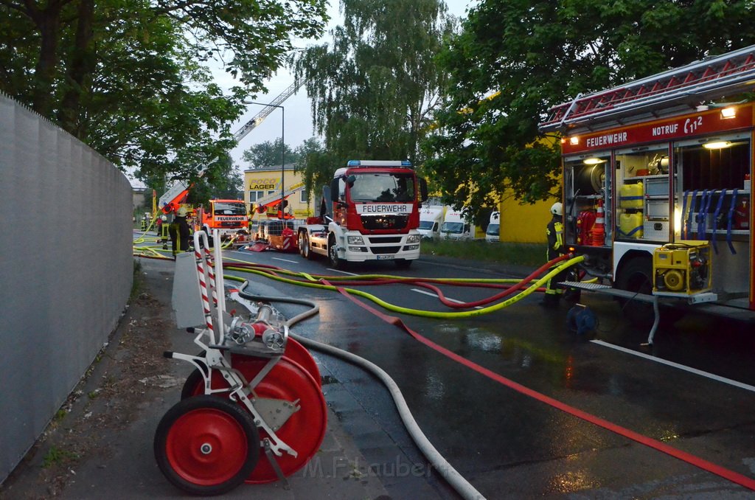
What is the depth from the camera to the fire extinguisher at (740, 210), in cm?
786.3
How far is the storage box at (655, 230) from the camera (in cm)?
915.6
